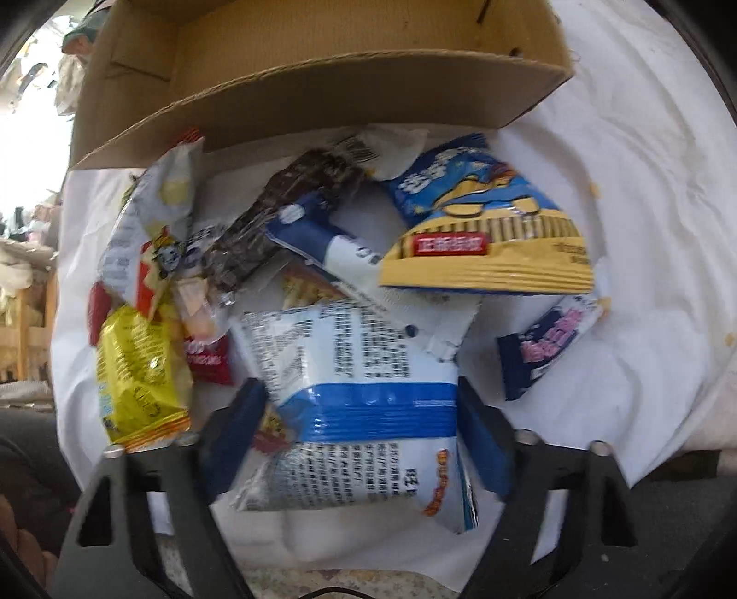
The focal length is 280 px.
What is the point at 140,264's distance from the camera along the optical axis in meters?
0.107

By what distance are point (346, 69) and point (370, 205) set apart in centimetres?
6.6

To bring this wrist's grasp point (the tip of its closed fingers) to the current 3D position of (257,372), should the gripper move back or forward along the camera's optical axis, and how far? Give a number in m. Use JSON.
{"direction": "back", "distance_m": 0.031}

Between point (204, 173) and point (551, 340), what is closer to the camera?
point (551, 340)

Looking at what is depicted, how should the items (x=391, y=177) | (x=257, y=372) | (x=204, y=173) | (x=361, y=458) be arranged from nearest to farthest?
(x=361, y=458)
(x=257, y=372)
(x=391, y=177)
(x=204, y=173)

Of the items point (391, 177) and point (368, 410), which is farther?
point (391, 177)

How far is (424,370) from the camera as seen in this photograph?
79mm

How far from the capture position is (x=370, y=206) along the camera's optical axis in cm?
13.0

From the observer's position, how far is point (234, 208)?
5.78 inches

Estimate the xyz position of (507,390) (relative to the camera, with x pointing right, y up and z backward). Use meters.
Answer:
(0.066, -0.036, -0.108)

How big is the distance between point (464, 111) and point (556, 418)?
6.27 inches

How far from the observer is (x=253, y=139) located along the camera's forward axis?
0.490 feet

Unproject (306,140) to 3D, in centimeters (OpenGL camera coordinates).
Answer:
(-2.9, 9.6, -14.2)

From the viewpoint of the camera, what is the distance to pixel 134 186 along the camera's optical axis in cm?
10.2

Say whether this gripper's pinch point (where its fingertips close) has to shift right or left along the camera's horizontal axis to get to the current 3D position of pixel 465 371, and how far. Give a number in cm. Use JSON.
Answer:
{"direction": "right", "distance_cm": 4.6}

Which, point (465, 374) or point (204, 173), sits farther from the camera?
point (204, 173)

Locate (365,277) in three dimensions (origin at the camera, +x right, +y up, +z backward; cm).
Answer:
(0.3, 0.9, -8.3)

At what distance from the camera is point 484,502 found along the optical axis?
103mm

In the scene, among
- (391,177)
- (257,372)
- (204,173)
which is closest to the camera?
(257,372)

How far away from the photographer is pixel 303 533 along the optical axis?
4.59 inches

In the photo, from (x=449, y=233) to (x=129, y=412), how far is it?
14.5 centimetres

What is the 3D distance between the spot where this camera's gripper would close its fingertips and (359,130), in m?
0.131

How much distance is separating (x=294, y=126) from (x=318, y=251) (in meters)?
0.102

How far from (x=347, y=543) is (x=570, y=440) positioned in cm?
12.6

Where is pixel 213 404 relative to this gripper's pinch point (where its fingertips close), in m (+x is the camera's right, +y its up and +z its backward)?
(-0.079, -0.017, -0.005)

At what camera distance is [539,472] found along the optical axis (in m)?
0.048

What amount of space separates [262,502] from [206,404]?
78 millimetres
